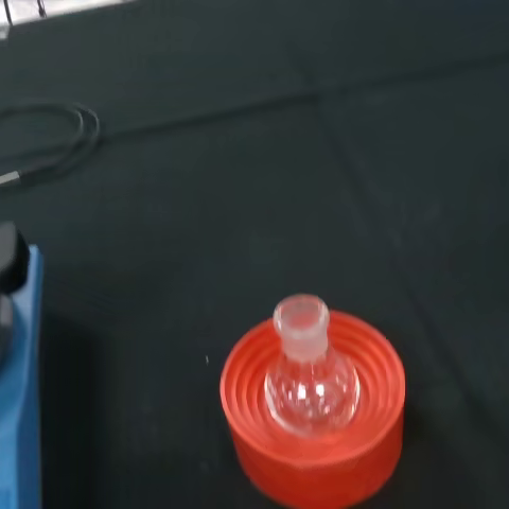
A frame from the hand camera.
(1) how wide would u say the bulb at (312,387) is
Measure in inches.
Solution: My estimate is 1.6 in.
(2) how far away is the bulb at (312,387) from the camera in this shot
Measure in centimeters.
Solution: The depth is 32.8 cm.
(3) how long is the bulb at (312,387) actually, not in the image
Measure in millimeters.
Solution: It's 72 mm long.
